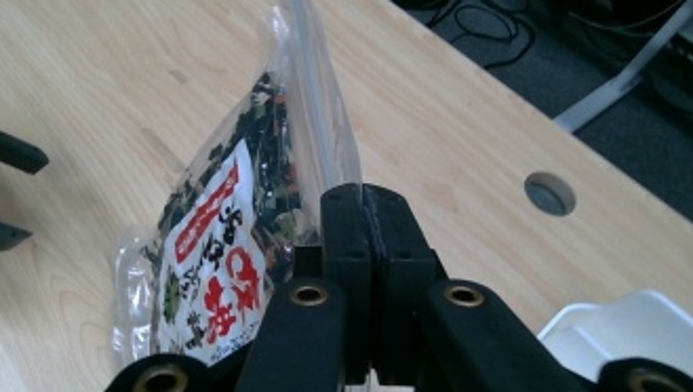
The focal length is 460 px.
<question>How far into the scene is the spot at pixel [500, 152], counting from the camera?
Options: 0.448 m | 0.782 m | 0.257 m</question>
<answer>0.448 m</answer>
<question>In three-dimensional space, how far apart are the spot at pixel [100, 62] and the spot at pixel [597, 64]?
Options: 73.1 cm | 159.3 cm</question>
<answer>159.3 cm</answer>
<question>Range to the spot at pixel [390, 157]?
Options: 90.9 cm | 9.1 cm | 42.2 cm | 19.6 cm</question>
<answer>42.2 cm</answer>
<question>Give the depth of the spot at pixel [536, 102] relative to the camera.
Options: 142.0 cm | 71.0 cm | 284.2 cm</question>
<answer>142.0 cm</answer>
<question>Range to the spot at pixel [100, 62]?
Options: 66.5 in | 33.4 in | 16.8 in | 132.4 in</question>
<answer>16.8 in</answer>
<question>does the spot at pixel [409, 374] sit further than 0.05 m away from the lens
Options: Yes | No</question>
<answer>Yes</answer>
